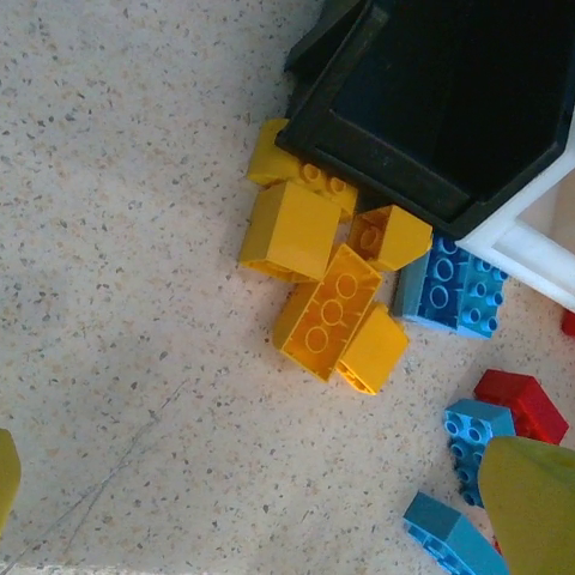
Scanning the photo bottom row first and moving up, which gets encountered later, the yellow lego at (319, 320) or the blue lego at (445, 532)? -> the yellow lego
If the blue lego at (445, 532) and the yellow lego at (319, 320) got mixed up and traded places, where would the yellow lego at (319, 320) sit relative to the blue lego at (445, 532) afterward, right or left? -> right
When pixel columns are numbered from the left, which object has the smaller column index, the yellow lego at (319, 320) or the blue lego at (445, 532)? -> the yellow lego
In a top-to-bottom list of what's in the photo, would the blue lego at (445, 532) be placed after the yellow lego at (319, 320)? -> yes
